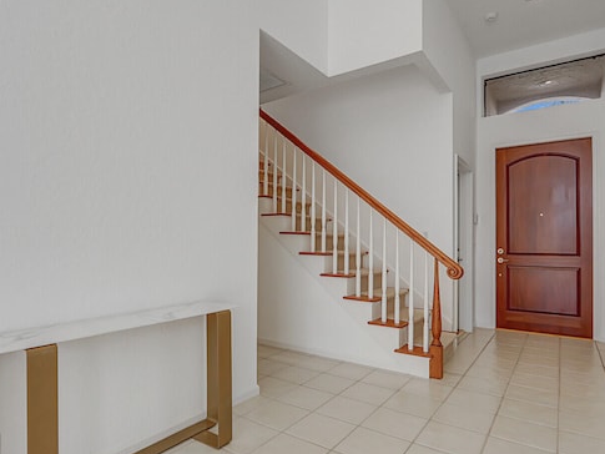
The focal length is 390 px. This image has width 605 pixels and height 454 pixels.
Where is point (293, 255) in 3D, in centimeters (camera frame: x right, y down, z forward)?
(-9, 28, 384)

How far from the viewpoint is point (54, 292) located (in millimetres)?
1663

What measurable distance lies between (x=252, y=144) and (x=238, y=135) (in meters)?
0.15

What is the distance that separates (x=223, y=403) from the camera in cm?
214

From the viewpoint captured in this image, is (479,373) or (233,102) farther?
(479,373)

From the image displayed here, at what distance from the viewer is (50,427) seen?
4.74ft

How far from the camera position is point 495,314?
16.3 feet

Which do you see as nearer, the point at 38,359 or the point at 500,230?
the point at 38,359

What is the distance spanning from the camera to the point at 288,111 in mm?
5289

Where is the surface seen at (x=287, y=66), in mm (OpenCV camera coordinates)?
(-139, -1448, 3510)

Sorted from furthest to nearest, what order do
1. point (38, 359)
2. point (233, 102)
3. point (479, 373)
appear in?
point (479, 373), point (233, 102), point (38, 359)

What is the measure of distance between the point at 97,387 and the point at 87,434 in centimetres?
22

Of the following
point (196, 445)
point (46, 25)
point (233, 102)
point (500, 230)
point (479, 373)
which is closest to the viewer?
point (46, 25)

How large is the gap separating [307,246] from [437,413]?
185 centimetres

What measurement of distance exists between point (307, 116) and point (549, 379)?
3846 millimetres

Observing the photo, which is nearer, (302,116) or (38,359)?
(38,359)

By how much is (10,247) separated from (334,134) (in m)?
3.90

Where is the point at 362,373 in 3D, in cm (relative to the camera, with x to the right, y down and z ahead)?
(51, 125, 330)

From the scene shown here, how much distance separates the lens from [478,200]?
511 cm

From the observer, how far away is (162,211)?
2.14m

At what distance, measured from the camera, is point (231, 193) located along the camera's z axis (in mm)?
2610

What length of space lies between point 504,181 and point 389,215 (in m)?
2.39

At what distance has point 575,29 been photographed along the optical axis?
4.58 meters
